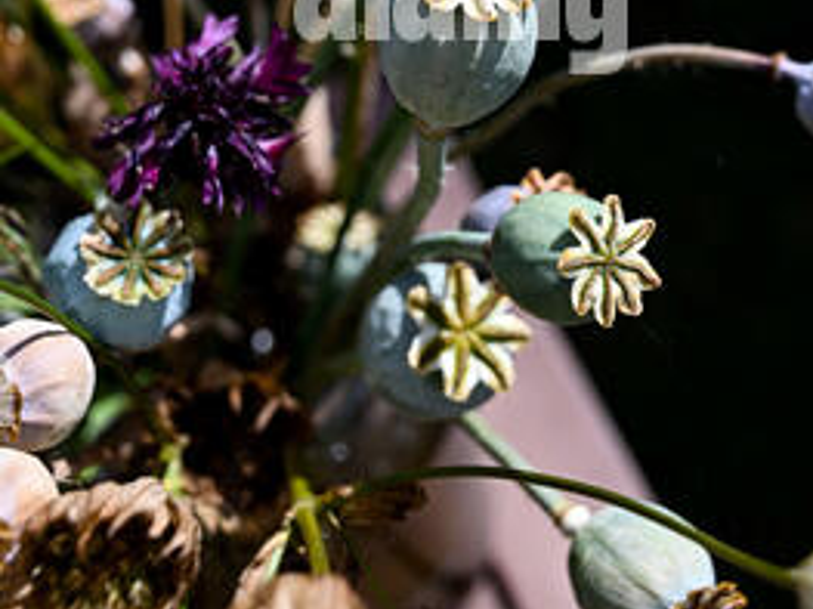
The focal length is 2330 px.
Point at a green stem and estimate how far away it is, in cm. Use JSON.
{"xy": [591, 496], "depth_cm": 48.5}
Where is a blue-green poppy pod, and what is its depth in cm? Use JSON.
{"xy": [459, 23], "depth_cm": 48.1}
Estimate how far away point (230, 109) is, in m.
0.512
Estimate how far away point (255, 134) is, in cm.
51.5
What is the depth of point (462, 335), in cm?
49.5
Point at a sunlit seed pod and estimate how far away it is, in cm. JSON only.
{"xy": [635, 573], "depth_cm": 50.4}
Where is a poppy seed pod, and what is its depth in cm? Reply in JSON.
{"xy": [440, 341], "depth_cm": 49.4}
